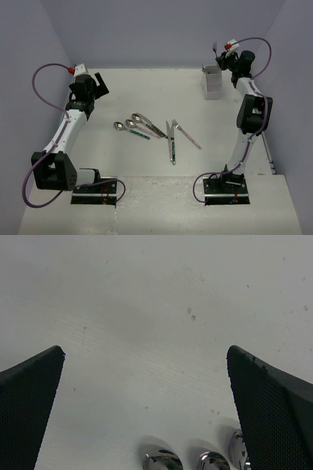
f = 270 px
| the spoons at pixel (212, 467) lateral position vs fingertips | 7.2 centimetres right |
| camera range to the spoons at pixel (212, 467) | 31.2 centimetres |
